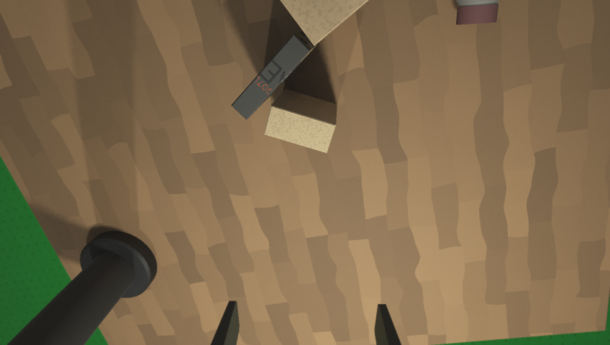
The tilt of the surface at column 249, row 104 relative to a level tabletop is 0 degrees.
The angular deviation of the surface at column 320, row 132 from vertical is 90 degrees.
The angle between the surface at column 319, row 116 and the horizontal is 89 degrees.
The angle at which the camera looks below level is 67 degrees.
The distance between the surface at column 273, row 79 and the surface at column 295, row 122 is 5 cm.
